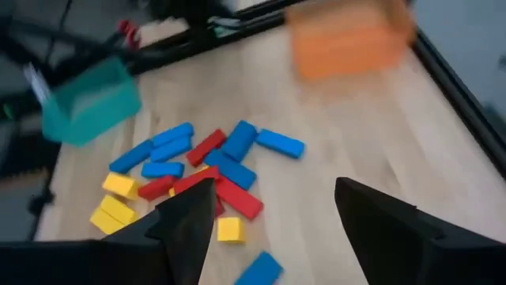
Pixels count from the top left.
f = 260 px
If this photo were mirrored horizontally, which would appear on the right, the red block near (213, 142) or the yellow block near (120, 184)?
The yellow block
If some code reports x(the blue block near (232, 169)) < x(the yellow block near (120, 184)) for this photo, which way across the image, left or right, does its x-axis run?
Left
